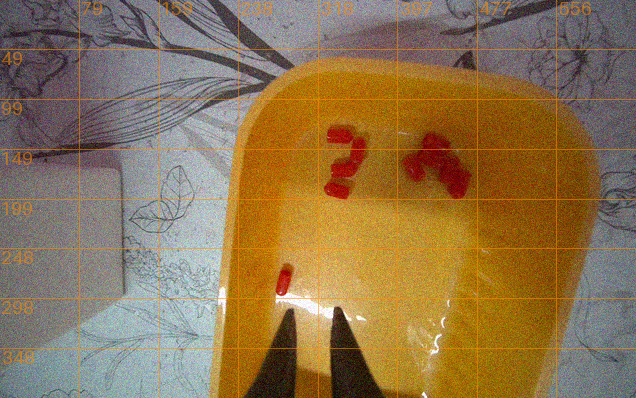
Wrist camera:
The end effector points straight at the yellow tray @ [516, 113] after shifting ninety-five millimetres right and seventy-three millimetres up.
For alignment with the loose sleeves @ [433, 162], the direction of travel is right.
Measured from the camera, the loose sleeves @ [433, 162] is one hundred fifty-five millimetres away.
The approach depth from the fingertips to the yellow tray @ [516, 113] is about forty-eight millimetres.
